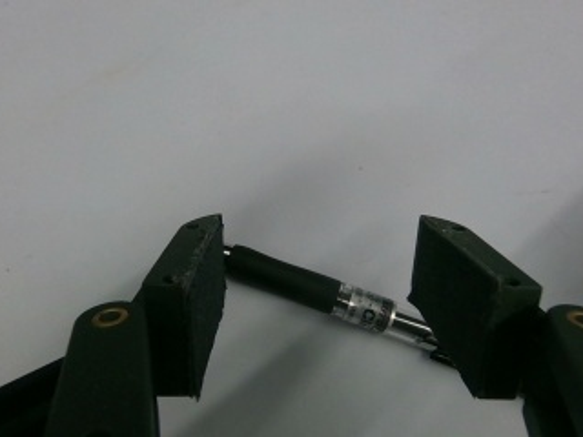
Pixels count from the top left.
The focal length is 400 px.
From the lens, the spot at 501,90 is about 18.7 cm away.
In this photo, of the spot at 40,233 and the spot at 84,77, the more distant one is the spot at 84,77.
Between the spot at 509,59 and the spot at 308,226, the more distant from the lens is the spot at 509,59.
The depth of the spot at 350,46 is 19.0 cm.
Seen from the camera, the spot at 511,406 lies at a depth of 13.0 cm.
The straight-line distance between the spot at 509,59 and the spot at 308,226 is 13.8 cm.
